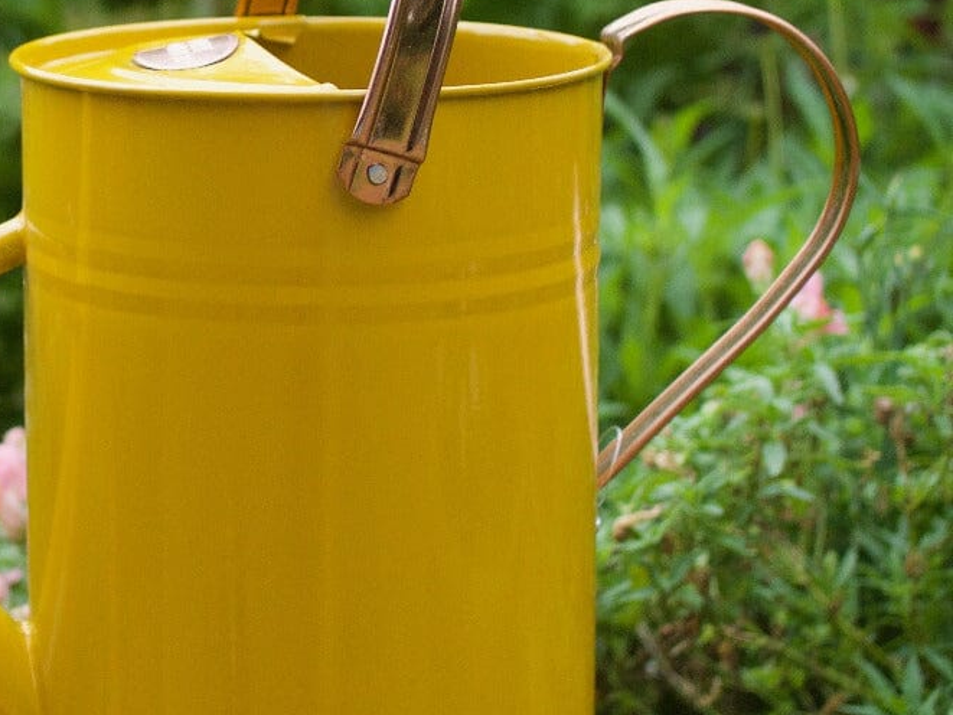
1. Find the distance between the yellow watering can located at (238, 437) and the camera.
78.5 centimetres
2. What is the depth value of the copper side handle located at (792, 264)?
88.5 centimetres
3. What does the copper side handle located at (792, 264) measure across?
8.2 centimetres
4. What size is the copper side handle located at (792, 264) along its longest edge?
14.6 centimetres
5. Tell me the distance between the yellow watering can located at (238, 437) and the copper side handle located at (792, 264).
20.2 centimetres
